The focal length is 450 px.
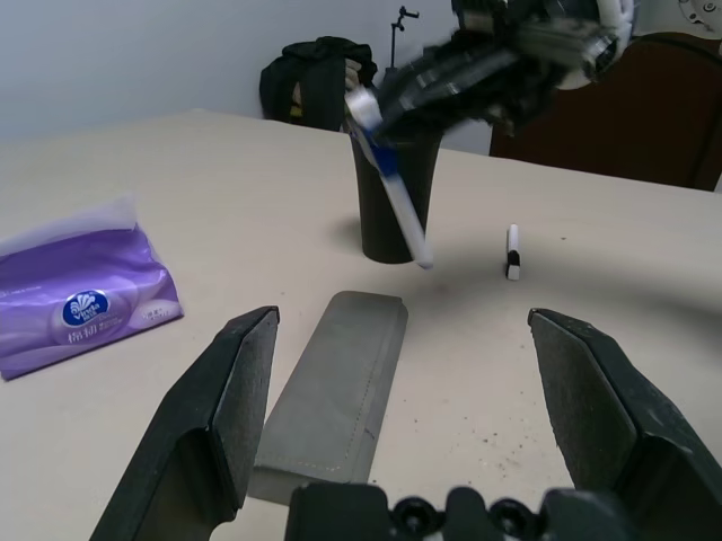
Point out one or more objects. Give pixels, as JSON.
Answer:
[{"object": "black cup", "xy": [389, 225]}]

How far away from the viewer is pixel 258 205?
0.547 m

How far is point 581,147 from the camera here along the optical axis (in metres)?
1.991

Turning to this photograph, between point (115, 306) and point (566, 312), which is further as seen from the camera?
point (566, 312)

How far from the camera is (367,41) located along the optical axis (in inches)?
83.43

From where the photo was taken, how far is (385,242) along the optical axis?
1.318 feet

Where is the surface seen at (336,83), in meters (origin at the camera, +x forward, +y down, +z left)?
(1.632, -0.689, 0.089)

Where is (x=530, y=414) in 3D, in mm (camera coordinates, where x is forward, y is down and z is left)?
(255, 83, -98)

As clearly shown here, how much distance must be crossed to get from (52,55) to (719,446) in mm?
1551

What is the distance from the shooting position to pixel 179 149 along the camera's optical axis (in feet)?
2.606

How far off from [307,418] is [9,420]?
181mm

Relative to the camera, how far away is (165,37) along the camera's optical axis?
4.608 ft

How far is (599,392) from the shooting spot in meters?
0.084

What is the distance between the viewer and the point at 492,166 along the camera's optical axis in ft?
2.234

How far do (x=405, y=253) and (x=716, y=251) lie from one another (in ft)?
0.984

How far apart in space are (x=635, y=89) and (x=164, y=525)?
222.7cm

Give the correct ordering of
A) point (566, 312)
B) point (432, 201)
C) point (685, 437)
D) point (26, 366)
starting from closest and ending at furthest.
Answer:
point (685, 437) → point (26, 366) → point (566, 312) → point (432, 201)

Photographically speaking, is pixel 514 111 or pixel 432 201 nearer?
pixel 514 111
